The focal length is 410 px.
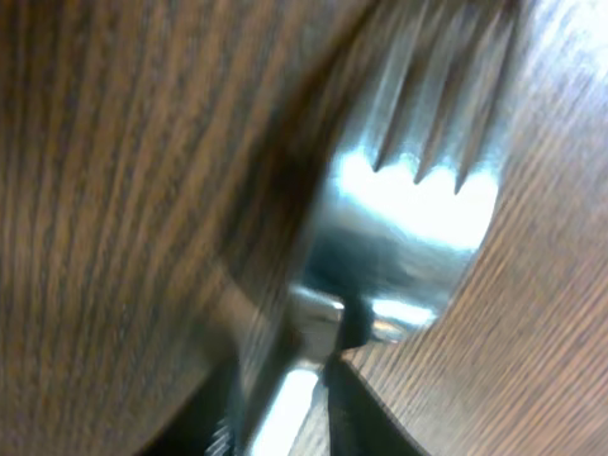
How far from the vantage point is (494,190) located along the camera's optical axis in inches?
3.01

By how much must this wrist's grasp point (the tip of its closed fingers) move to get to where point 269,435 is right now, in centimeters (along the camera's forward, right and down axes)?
(0.6, -0.3, 1.7)

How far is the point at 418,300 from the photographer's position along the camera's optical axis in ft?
0.272

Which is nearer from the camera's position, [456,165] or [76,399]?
[456,165]

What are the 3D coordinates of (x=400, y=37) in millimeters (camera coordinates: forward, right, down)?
(63, 15, -29)

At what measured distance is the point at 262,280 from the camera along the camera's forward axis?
8.4 centimetres

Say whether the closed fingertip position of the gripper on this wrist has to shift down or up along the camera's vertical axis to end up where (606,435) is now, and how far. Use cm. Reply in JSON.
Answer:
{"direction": "down", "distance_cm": 2.0}

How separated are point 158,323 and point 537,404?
0.310 ft

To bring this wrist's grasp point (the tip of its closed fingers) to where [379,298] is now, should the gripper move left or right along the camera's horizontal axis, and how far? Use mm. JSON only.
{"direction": "right", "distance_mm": 20}

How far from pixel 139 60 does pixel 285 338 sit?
0.061 m

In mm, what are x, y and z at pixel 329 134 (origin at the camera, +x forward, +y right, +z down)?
(70, 4, -16)

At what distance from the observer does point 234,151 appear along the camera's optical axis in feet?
0.234

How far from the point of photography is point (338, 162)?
0.070 m

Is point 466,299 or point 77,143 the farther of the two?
point 466,299

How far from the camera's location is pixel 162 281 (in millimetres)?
82

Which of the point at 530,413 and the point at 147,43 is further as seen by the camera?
the point at 530,413

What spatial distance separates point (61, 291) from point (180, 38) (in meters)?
0.057

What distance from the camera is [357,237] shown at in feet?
0.247

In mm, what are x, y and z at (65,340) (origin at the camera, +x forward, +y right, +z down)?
(88, -53, 25)

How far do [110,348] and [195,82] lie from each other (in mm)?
62

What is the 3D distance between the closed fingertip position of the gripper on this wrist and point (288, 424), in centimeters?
1.4

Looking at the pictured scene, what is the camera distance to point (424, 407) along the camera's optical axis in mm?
103

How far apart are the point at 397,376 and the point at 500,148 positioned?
0.056 m

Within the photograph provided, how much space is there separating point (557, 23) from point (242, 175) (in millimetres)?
56

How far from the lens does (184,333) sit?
0.292 ft
